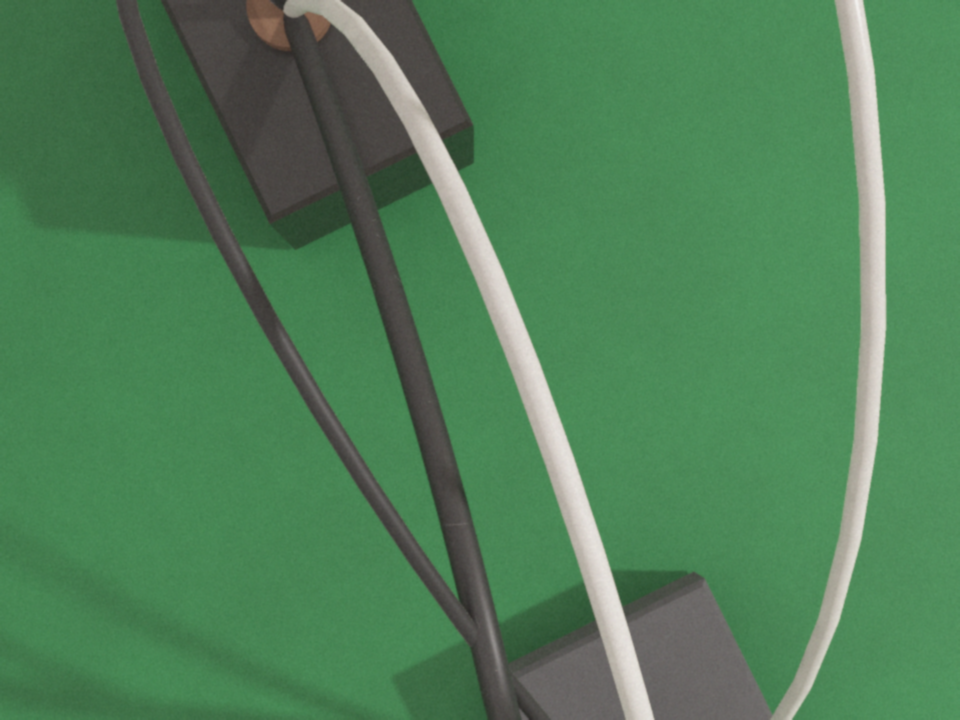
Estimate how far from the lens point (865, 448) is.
31.1cm
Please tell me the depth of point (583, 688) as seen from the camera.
50.4cm
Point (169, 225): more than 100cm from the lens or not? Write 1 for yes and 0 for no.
0
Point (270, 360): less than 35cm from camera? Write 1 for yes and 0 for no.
0
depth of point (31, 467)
53.6cm
